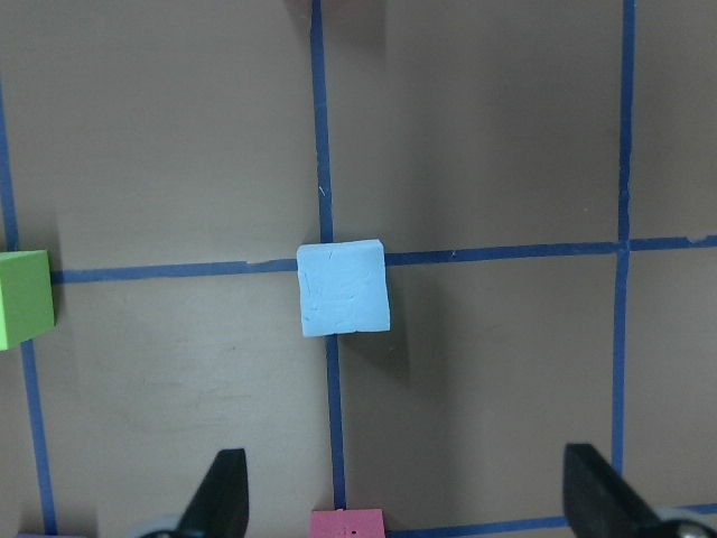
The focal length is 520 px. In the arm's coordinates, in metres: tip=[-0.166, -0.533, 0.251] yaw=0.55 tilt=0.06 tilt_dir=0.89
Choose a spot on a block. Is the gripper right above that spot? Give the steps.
Block: pixel (342, 275)
Spot straight below the gripper: (365, 327)
Error right in the picture ≈ -0.015 m
Error up in the picture ≈ 0.036 m
Picture right, in the arm's axes = (cos(yaw), sin(yaw)) = (cos(0.55), sin(0.55)) = (0.853, 0.523)
Picture up, in the arm's axes = (-sin(yaw), cos(yaw)) = (-0.523, 0.853)
Move = error right × picture right + error up × picture up = -0.015 × (0.853, 0.523) + 0.036 × (-0.523, 0.853) = (-0.032, 0.023) m
New position = tip + move = (-0.166, -0.533) + (-0.032, 0.023) = (-0.198, -0.510) m
Distance to move = √((-0.032)² + 0.023²) = 0.039 m
Lined up (within 0.02 m)? 0.039 ≥ 0.02, so no
